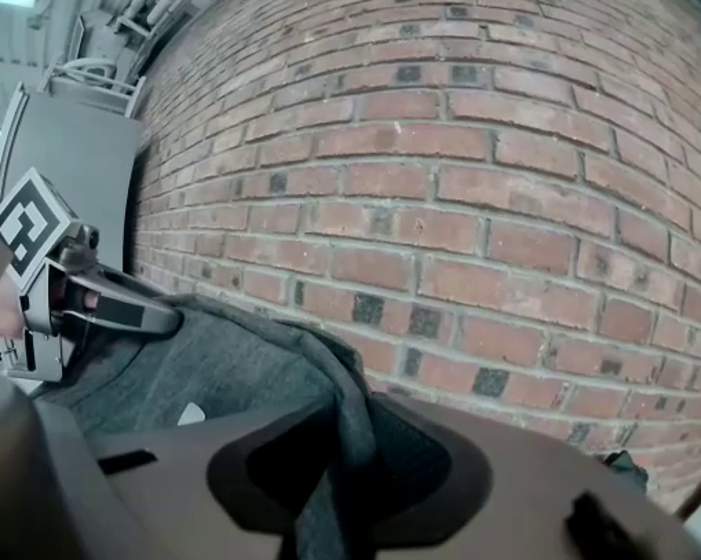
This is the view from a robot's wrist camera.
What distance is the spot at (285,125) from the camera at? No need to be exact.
~316 millimeters
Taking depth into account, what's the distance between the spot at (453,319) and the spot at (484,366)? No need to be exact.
~74 millimeters
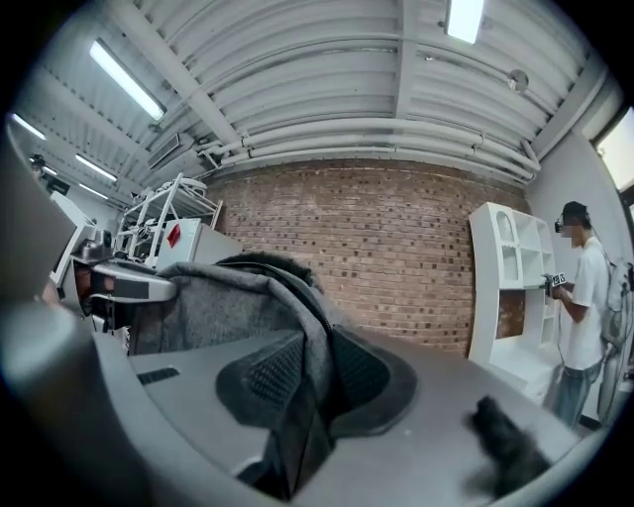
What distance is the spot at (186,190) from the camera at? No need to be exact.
~1200 millimeters
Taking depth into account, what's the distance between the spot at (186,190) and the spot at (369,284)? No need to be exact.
~2017 millimeters
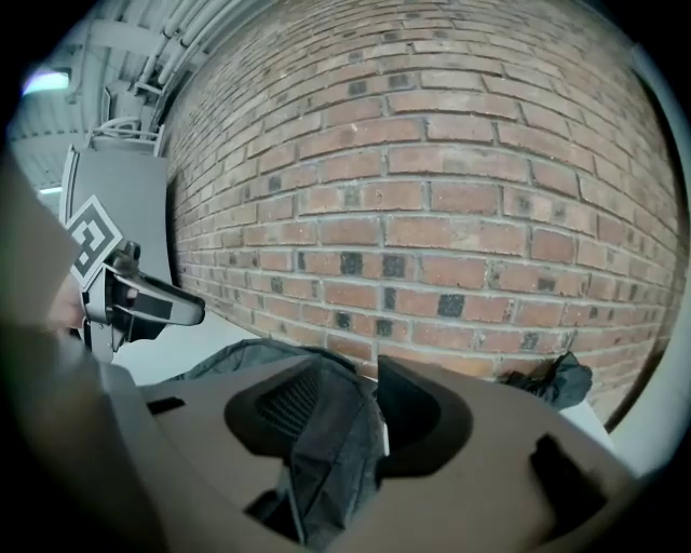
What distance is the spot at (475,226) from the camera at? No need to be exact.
~211 millimeters
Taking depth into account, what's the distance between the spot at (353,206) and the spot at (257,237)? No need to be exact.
~260 millimeters
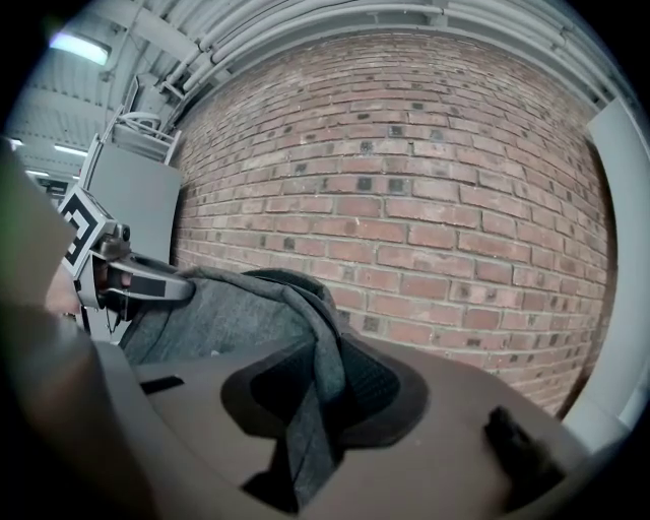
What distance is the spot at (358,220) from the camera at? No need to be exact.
~379 millimeters
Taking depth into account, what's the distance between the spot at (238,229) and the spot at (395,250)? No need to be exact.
~534 millimeters
